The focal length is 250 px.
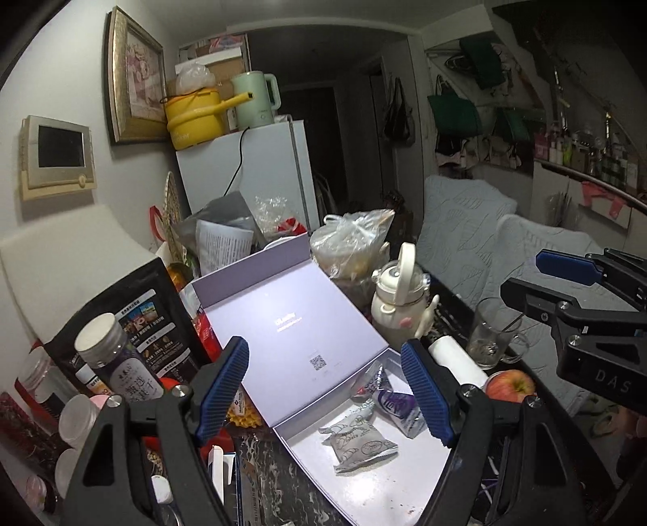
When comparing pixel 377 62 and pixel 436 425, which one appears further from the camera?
pixel 377 62

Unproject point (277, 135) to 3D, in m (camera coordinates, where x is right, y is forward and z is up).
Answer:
(-0.169, 0.830, 0.526)

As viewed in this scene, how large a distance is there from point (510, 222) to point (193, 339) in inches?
26.85

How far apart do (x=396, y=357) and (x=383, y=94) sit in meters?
2.983

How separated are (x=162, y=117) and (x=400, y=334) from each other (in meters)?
1.086

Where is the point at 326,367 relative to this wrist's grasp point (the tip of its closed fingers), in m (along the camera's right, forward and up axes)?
(0.006, 0.218, -0.104)

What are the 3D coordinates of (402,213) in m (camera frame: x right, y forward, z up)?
(0.807, 2.365, 0.612)

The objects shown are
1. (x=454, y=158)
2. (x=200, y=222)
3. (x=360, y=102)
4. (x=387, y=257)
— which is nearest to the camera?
(x=200, y=222)

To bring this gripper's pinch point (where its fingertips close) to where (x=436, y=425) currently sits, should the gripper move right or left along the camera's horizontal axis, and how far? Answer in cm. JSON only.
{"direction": "right", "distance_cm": 4.1}

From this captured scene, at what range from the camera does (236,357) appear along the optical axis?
0.333 feet

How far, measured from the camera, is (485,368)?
13.83 inches

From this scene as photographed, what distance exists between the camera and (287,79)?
8.588 ft

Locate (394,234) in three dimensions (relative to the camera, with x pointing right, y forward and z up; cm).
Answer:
(72.6, 240.2, 39.0)

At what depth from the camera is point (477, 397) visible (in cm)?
6.7

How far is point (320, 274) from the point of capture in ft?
1.509

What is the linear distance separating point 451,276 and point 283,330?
670 mm

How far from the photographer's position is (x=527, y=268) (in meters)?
0.423

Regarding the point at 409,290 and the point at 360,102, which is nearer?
the point at 409,290

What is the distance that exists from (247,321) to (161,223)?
2.000 feet

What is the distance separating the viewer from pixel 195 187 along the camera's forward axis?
831 mm

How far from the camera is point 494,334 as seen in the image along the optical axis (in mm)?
303

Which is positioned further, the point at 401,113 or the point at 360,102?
the point at 360,102

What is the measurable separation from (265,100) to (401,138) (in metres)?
1.522

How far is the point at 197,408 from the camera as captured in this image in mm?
66

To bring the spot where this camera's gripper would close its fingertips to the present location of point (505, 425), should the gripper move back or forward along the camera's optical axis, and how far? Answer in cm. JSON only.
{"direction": "back", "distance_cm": 7.6}

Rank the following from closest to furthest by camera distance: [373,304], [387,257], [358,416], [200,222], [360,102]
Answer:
[358,416] → [373,304] → [200,222] → [387,257] → [360,102]

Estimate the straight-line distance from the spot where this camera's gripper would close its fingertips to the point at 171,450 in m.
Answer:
0.095
